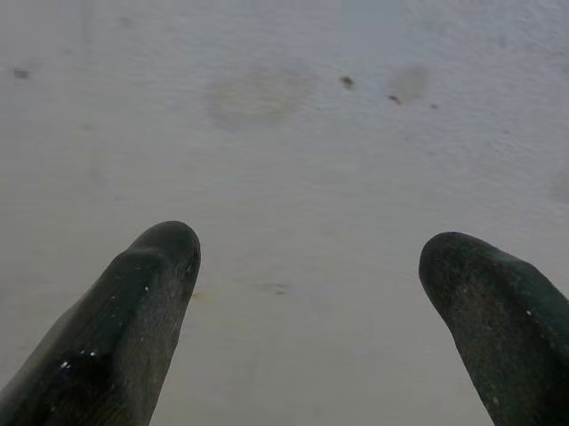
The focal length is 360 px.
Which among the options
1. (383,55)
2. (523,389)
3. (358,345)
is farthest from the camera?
(358,345)

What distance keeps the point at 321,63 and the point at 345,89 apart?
0.024m

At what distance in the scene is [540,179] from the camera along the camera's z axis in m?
0.262

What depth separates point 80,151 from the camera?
11.26 inches

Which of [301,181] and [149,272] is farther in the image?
[301,181]

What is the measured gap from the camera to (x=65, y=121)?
27.6cm

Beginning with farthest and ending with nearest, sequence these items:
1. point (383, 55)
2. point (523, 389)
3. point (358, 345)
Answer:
point (358, 345) > point (383, 55) > point (523, 389)

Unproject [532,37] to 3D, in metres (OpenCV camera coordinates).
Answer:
(0.149, -0.109, 0.224)

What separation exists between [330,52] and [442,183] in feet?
0.409

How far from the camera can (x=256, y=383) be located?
15.28 inches

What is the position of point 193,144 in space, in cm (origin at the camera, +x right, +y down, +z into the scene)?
(-7.4, -5.3, 27.5)

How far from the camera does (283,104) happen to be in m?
0.257

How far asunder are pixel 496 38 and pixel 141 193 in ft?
0.911

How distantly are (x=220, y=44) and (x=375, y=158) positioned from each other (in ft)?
0.441

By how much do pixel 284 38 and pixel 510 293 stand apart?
218 mm

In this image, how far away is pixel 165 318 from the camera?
7.7 cm

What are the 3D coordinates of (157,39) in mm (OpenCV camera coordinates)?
(-90, -118, 245)

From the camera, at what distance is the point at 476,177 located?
26.5 cm

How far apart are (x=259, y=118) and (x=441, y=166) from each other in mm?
137

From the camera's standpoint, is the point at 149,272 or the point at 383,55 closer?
the point at 149,272

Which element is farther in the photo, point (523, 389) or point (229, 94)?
point (229, 94)

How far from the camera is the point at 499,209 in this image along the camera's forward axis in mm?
274

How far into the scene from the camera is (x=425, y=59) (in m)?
0.235
